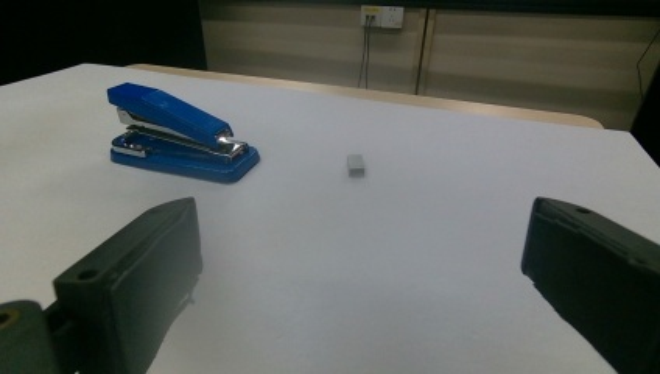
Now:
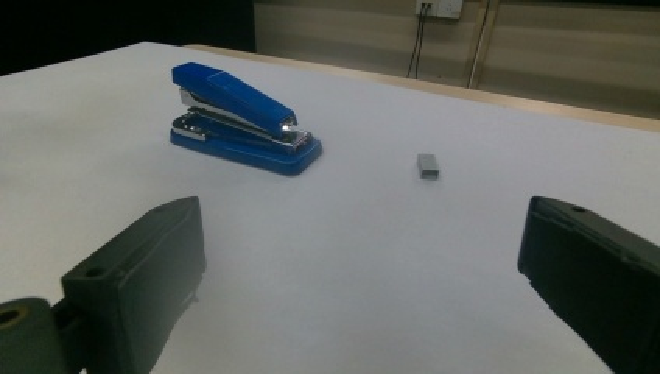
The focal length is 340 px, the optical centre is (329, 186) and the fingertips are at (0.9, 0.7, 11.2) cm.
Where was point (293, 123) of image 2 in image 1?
[229, 135]
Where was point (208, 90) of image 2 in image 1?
[145, 109]
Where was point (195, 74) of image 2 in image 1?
[130, 93]
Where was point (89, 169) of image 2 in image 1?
[25, 192]
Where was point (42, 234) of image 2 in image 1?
out of view
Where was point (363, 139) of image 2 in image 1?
[300, 145]
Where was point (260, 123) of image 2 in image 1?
[197, 137]
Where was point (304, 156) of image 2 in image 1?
[240, 164]
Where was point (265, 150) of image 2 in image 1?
[203, 161]
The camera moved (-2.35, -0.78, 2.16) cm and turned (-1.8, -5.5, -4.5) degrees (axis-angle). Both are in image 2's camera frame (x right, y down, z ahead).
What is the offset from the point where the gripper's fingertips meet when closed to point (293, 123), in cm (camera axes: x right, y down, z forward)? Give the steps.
Same point in image 1: (229, 135)
Lens distortion: small
Corrected for the turn = (229, 135) rotated by (1.8, 5.5, 4.5) degrees = (268, 119)
Disparity in x = 268 - 293 = -25 px
Pixels from centre = 268 - 329 = -61 px
Depth = (focal length * move right - pixels from centre * move ahead) / disparity = (340 * (-2.35) - (-61) * 2.16) / (-25) = (-799 - (-131.76)) / (-25) = -667.24 / (-25) = 26.7 cm
Right of the camera = (x - centre x) * depth / focal length = (293 - 329) * 26.7 / 340 = -2.8 cm
Down from the camera = (y - centre y) * depth / focal length = (123 - 186) * 26.7 / 340 = -4.9 cm
Offset = (right, down, depth) - fingertips = (-2.8, -4.9, 26.7) - (0.9, 0.7, 11.2) = (-3.7, -5.6, 15.5) cm
Between the fingers? no
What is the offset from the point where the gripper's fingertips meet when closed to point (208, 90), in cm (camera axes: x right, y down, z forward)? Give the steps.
Same point in image 1: (145, 109)
Lens distortion: small, but the parallax is too slight for a reliable depth
Depth: about 26.8 cm
Right of the camera = (x - centre x) * depth / focal length = (208 - 329) * 26.8 / 340 = -9.5 cm
Down from the camera = (y - centre y) * depth / focal length = (90 - 186) * 26.8 / 340 = -7.6 cm
Offset = (right, down, depth) - fingertips = (-9.5, -7.6, 26.8) - (0.9, 0.7, 11.2) = (-10.4, -8.3, 15.6) cm
Between the fingers? no
